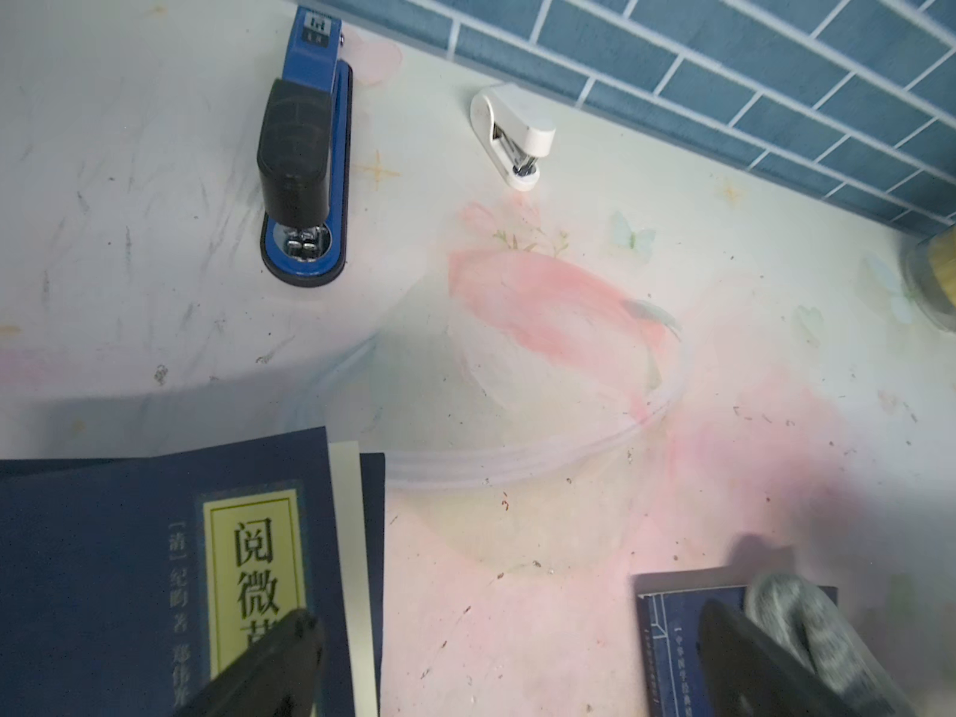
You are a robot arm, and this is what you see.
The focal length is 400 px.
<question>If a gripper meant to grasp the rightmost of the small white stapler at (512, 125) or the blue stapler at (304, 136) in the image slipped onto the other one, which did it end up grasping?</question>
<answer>The blue stapler.</answer>
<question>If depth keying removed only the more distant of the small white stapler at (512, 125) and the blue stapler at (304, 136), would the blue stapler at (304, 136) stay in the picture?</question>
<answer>Yes.</answer>
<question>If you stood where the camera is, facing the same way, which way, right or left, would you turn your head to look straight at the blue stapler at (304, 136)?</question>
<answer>Left.</answer>
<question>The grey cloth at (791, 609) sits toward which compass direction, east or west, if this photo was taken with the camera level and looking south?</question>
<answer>West.</answer>
